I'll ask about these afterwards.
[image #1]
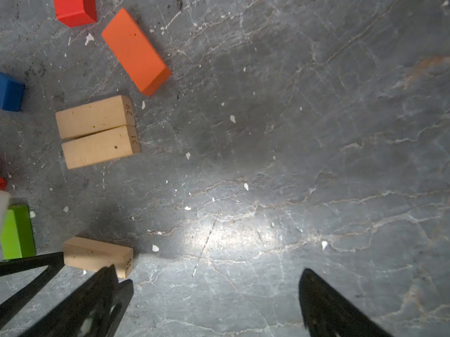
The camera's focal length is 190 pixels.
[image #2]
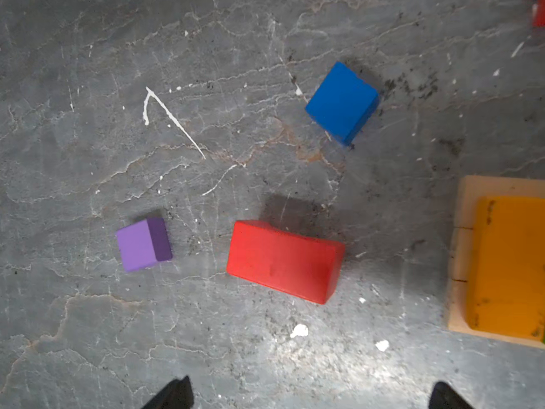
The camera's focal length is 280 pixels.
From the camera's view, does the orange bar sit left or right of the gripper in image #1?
left
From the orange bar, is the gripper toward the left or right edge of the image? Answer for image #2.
left
